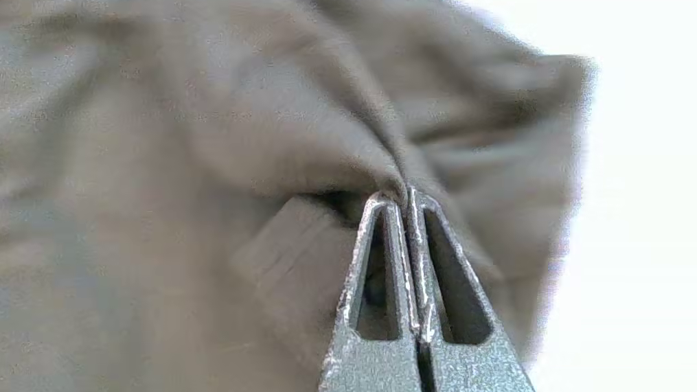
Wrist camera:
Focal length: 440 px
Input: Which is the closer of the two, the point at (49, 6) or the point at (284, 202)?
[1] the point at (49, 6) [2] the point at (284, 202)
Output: 2
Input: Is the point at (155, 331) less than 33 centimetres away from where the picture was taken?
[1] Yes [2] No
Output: 1
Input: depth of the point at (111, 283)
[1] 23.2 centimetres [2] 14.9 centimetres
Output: 2
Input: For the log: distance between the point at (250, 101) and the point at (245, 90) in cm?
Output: 0.5 centimetres
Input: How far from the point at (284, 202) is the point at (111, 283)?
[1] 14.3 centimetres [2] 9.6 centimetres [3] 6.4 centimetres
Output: 3
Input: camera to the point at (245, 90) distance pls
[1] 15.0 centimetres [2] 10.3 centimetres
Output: 1
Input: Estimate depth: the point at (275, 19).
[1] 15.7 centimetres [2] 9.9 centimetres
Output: 1
